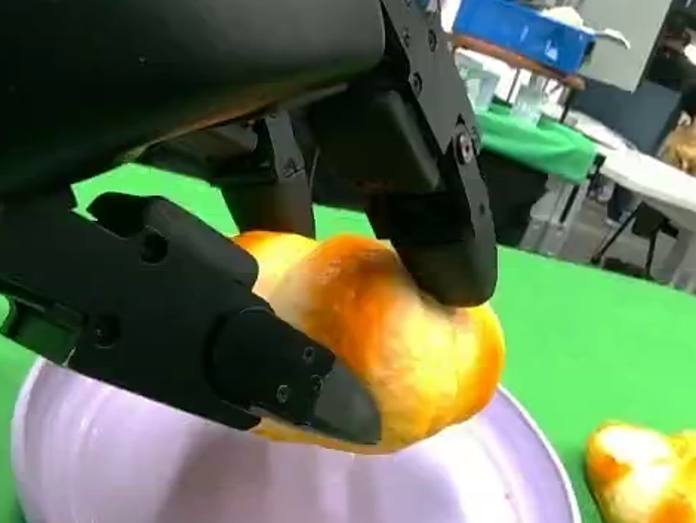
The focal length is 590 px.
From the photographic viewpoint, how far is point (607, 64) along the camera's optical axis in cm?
120.3

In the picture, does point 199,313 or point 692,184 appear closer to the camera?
point 199,313

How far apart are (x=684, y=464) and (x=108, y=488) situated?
22.2cm

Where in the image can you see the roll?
(403, 344)

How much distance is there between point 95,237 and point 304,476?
0.522 ft

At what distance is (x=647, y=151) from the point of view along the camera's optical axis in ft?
5.364

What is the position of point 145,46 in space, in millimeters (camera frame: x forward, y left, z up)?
(62, 21, 23)

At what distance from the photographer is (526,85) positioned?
0.991m

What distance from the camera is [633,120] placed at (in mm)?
1579

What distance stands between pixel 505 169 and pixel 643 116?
92.9 centimetres

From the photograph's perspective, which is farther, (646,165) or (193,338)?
(646,165)

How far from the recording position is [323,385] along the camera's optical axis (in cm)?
11.8

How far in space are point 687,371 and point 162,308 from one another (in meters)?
0.437

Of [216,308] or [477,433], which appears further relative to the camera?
[477,433]

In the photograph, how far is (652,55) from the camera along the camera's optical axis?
112.5 centimetres

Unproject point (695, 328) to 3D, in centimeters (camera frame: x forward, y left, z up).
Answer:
(51.7, -32.1, -6.3)

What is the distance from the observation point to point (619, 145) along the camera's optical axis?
4.521 ft

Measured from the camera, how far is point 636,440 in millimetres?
257
